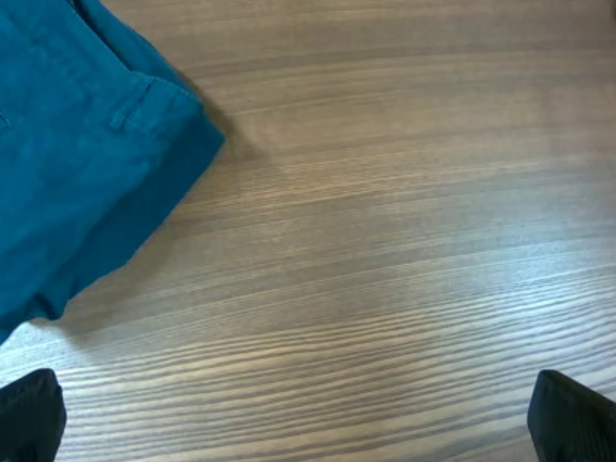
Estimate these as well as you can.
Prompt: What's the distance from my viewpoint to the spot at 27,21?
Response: Around 34.3 centimetres

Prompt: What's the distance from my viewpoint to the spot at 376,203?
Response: Around 50.2 centimetres

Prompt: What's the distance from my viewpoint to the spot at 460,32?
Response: Around 56.8 centimetres

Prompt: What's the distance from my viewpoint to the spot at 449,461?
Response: Around 45.9 centimetres

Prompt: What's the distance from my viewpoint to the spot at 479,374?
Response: Around 48.3 centimetres

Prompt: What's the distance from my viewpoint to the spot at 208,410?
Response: Around 42.9 centimetres

